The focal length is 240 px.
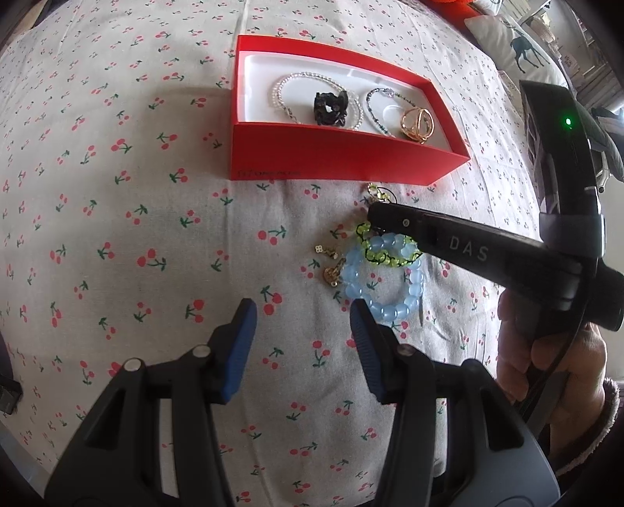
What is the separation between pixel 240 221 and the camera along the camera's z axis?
145mm

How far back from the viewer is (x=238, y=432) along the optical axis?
4.36 inches

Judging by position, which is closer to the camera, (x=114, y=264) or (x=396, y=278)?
(x=114, y=264)

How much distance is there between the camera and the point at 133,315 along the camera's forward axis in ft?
0.371

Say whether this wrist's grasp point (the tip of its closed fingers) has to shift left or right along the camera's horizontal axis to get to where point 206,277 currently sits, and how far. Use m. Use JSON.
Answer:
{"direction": "left", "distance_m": 0.055}

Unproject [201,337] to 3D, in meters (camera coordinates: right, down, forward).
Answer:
(-0.057, 0.052, 0.121)

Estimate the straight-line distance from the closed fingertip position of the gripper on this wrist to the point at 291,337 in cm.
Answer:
2.2

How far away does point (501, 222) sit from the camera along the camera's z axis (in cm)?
23.2

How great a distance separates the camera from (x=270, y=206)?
15.4 centimetres

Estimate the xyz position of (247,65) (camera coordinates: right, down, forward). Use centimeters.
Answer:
(-3.7, -12.3, 12.7)

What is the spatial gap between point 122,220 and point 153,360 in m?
0.086

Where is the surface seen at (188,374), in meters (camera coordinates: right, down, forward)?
(-0.037, 0.042, 0.064)

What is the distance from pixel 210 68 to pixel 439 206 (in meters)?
0.243

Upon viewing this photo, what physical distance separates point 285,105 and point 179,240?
10.6cm

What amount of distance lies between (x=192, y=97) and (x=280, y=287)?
0.158 metres

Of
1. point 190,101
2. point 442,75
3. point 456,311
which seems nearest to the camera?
point 190,101

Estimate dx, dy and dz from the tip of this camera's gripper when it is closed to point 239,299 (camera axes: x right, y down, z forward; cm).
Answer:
(-3.6, -0.4, 0.3)

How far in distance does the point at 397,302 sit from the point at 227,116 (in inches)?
7.37

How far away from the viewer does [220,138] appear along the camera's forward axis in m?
0.148

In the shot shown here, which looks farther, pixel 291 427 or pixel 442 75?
pixel 442 75

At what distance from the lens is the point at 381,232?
17.0cm

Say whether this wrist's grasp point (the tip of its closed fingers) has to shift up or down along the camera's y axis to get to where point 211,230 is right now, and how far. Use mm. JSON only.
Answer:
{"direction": "up", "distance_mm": 44}

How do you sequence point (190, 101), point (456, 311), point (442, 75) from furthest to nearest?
1. point (442, 75)
2. point (456, 311)
3. point (190, 101)

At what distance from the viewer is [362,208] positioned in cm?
17.3

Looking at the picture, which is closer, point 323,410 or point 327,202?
point 323,410

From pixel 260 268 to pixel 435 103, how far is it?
209 millimetres

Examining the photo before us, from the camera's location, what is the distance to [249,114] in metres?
0.121
